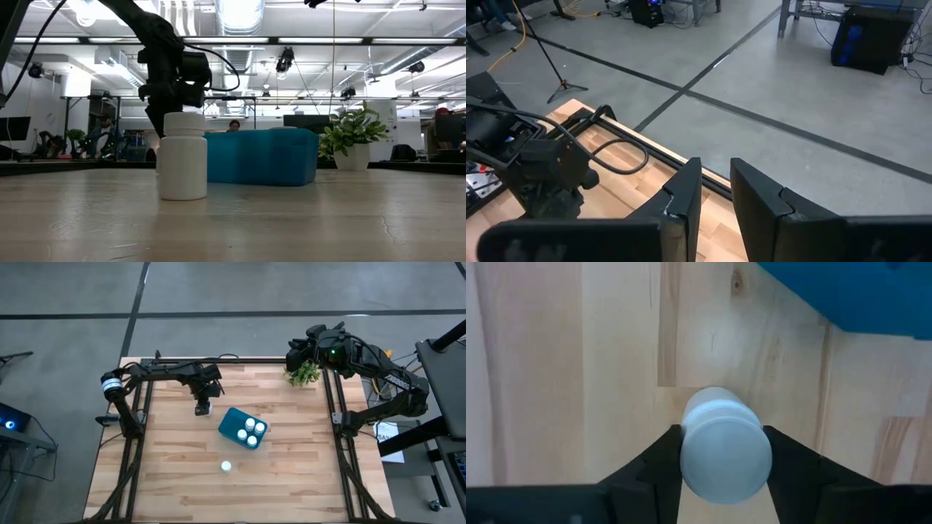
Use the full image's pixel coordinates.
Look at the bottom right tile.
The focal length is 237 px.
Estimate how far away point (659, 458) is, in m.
0.073
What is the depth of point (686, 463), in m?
0.088
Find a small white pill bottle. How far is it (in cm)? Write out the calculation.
Position in the image: (722, 447)
Opposite edges: (682, 445), (770, 445)
Span in pixels = 770 - 682 = 88 px
Real span ≈ 3.3 cm
Depth = focal length * real span / span in pixels = 237 * 3.3 / 88 = 8.9 cm
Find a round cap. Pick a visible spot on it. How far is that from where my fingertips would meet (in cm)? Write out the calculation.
Where the fingertips would meet: pixel (722, 437), depth ≈ 11.0 cm
Round cap: pixel (687, 458), depth ≈ 8.8 cm
Ahead = object depth - fingertip depth = 8.8 - 11.0 = -2.2 cm
Right of the fingertips ≈ -1.5 cm
Down from the fingertips ≈ 0.4 cm
Distance = sqrt(ahead^2 + right^2 + down^2) = sqrt((-2.2)^2 + (-1.5)^2 + 0.4^2) = 2.7 cm
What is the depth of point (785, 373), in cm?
18.0
